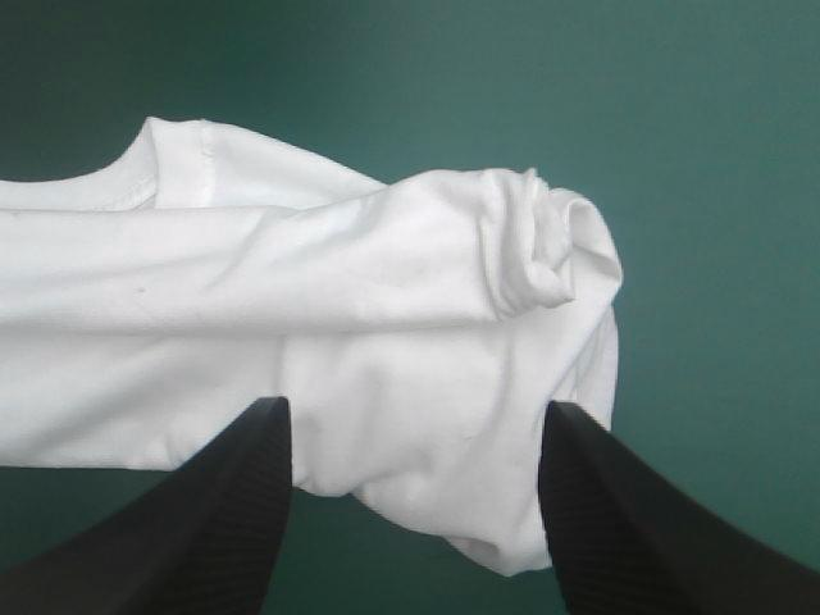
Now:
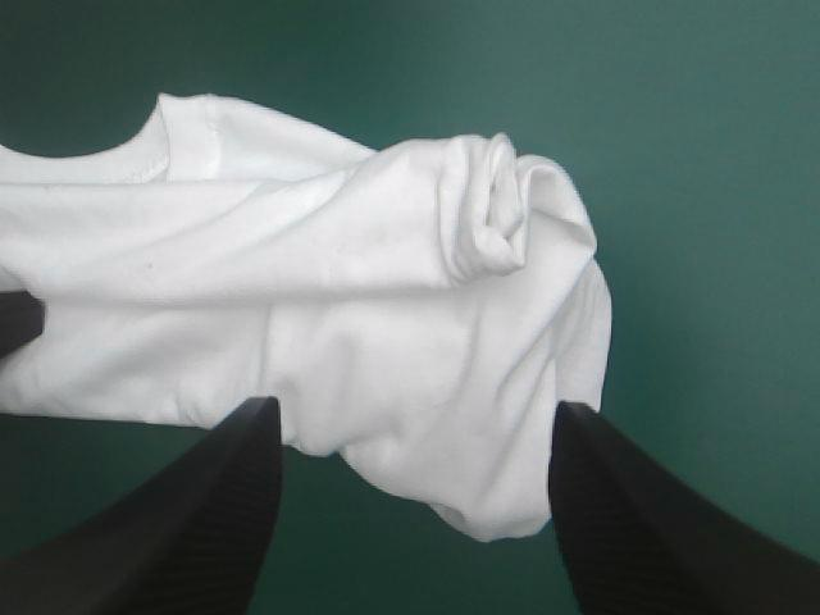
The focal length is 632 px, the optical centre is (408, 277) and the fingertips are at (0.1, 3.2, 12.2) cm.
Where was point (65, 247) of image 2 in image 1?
[39, 276]
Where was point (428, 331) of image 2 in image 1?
[459, 363]
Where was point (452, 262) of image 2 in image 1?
[500, 295]
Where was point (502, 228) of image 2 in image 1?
[552, 262]
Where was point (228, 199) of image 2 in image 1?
[233, 226]
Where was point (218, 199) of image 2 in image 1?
[221, 226]
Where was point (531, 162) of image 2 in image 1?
[565, 195]
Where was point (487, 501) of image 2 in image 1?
[520, 532]
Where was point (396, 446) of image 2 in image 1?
[424, 481]
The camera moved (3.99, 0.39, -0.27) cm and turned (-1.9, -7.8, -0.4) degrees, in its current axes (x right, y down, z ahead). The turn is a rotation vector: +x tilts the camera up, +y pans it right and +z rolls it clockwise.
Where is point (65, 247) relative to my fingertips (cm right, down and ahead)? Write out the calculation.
Same point in image 1: (39, 276)
Lens distortion: small
Corrected for the turn = (39, 276) rotated by (1.9, 7.8, 0.4) degrees = (146, 254)
Shift in x = 146 − 65 = 81 px
Pixels from centre = 146 − 408 = -262 px
Depth = (focal length × move right − pixels from centre × move ahead) ÷ shift = (632 × 3.99 − (-262) × (-0.27)) ÷ 81 = (2521.68 − 70.74) ÷ 81 = 2450.94 ÷ 81 = 30.3 cm
Right of the camera ≈ -16.3 cm
Down from the camera ≈ -1.4 cm
From the fingertips = (right, down, depth) − fingertips = (-16.3, -1.4, 30.3) − (0.1, 3.2, 12.2) = (-16.4, -4.6, 18.1) cm
Would closing now pinch that exact spot? no
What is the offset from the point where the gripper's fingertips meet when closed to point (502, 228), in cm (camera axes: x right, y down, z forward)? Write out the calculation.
Same point in image 1: (552, 262)
Lens distortion: small
Corrected for the turn = (552, 262) rotated by (1.9, 7.8, 0.4) degrees = (646, 241)
Shift in x = 646 − 502 = 144 px
Pixels from centre = 646 − 408 = 238 px
Depth = (focal length × move right − pixels from centre × move ahead) ÷ shift = (632 × 3.99 − 238 × (-0.27)) ÷ 144 = (2521.68 − (-64.26)) ÷ 144 = 2585.94 ÷ 144 = 18.0 cm
Right of the camera = (x − centre x) × depth ÷ focal length = (502 − 408) × 18.0 ÷ 632 = 2.7 cm
Down from the camera = (y − centre y) × depth ÷ focal length = (228 − 277) × 18.0 ÷ 632 = -1.4 cm
From the fingertips = (right, down, depth) − fingertips = (2.7, -1.4, 18.0) − (0.1, 3.2, 12.2) = (2.6, -4.6, 5.8) cm
Would closing now pinch that exact spot? no
